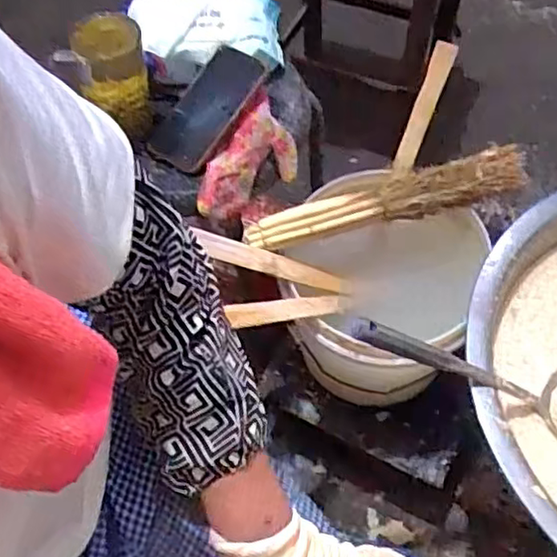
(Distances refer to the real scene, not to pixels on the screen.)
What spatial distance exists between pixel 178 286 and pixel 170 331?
3.0 centimetres

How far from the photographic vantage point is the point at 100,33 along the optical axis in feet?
2.328

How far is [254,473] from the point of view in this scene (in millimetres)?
456

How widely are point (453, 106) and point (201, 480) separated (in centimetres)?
126.3

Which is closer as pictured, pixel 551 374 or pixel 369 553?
pixel 369 553

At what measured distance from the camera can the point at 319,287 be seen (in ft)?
2.569

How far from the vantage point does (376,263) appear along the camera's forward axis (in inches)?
32.48

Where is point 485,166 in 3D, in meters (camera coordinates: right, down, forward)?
(0.252, -0.136, 0.771)

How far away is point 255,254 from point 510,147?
1.132 ft

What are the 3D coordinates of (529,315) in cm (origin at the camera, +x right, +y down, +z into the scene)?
(30.2, 4.5, 76.6)

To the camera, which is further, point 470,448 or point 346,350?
point 470,448

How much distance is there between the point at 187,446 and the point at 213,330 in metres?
0.083

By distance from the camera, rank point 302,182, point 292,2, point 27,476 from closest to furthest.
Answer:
1. point 27,476
2. point 302,182
3. point 292,2

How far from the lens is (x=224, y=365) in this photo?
43.2cm

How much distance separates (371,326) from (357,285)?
24.8cm

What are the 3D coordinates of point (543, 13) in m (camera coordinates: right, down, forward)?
(0.611, -0.611, 1.461)

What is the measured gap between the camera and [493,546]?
934 millimetres

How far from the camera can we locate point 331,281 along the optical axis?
802 mm

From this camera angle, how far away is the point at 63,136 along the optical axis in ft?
0.992

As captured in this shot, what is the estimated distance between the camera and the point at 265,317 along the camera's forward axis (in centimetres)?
64.2

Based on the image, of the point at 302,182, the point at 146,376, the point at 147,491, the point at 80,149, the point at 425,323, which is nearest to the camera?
the point at 80,149

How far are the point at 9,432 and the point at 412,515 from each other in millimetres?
843

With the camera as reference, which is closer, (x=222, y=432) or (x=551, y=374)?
(x=222, y=432)
